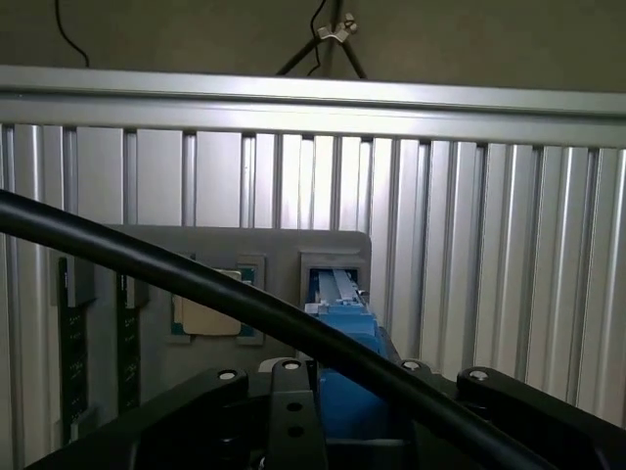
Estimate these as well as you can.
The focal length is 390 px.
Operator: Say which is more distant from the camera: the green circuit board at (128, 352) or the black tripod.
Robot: the black tripod
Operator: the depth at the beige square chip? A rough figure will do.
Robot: 243 millimeters
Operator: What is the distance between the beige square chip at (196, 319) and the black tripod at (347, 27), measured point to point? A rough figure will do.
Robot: 650 millimeters
